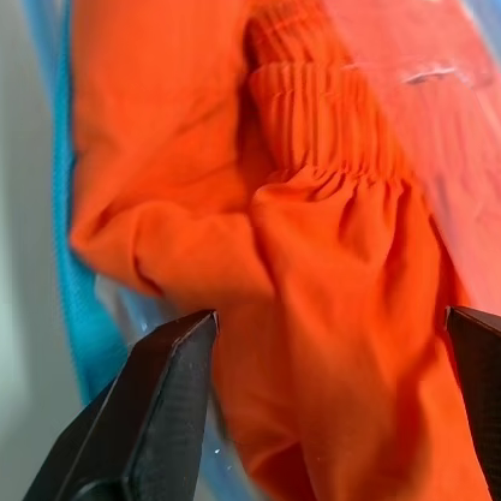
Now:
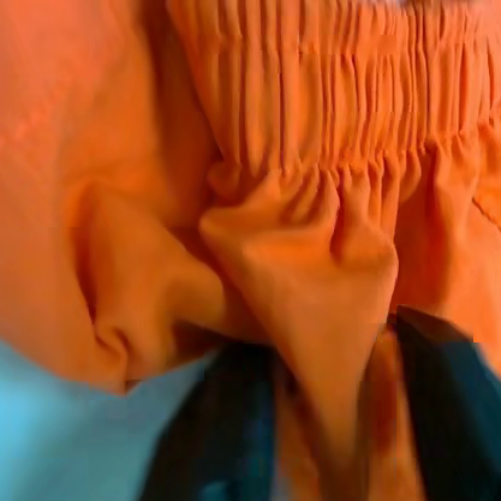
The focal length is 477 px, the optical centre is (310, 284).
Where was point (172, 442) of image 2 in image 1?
on the gripper
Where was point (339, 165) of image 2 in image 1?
moved
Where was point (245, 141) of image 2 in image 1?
moved
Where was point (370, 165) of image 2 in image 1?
moved
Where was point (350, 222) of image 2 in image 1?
moved
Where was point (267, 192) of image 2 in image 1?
moved
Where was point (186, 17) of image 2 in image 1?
moved
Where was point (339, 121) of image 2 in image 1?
moved
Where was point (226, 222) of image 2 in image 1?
moved
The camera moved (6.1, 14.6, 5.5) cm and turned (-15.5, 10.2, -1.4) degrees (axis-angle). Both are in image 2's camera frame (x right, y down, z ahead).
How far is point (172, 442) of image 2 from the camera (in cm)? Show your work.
In image 1: it moves with the camera, so can't triangulate
Estimated depth ≈ 6.5 cm
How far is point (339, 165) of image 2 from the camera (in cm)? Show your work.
In image 1: it moved, so can't triangulate
Estimated depth ≈ 8.6 cm
